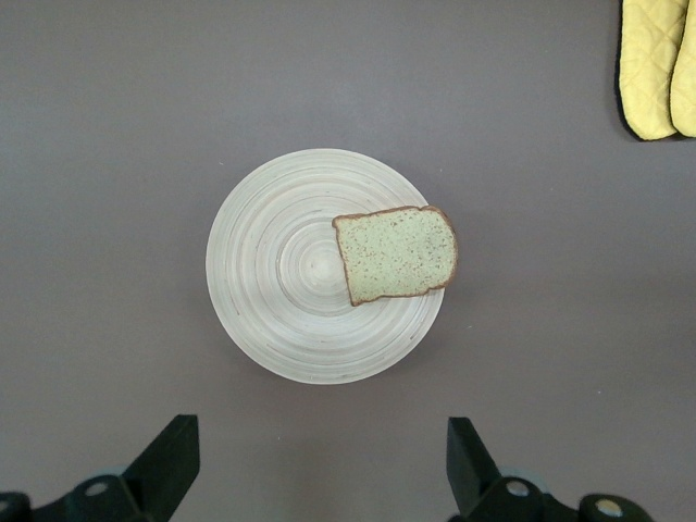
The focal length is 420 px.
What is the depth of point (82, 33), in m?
0.508
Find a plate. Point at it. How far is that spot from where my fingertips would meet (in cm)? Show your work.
Where the fingertips would meet: at (324, 425), depth ≈ 16.4 cm
Plate: at (274, 265), depth ≈ 54.9 cm
Ahead = object depth - fingertip depth = 54.9 - 16.4 = 38.5 cm
Right of the fingertips ≈ -8.9 cm
Down from the fingertips ≈ -6.2 cm
Straight-line distance = sqrt(ahead^2 + right^2 + down^2) = sqrt(38.5^2 + (-8.9)^2 + (-6.2)^2) = 40.0 cm
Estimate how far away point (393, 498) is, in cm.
61.5
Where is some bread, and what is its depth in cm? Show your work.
Position in the image: (397, 250)
Opposite edges: (342, 261), (456, 242)
Span in the image = sqrt((456 - 342)^2 + (261 - 242)^2) = 116 px
Actual span ≈ 14.0 cm
Distance = focal length * actual span / span in the image = 420 * 14.0 / 116 = 50.7 cm
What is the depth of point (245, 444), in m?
0.600
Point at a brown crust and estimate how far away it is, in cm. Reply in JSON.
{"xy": [377, 212], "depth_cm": 51.0}
